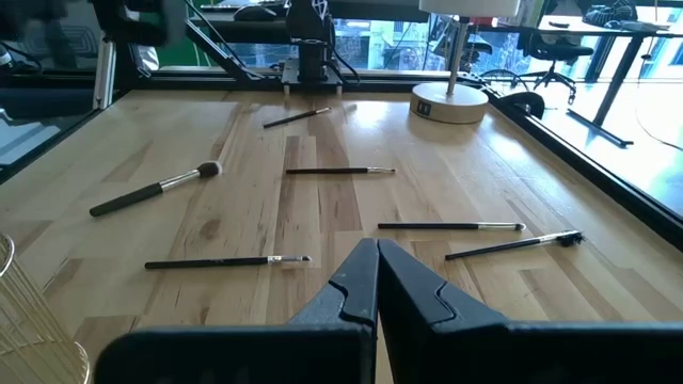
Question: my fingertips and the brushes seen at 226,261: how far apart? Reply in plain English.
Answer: The distance from the fingertips to the brushes seen at 226,261 is 9.1 inches.

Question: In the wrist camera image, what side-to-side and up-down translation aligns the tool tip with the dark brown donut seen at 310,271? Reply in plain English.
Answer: I can't spot any dark brown donut.

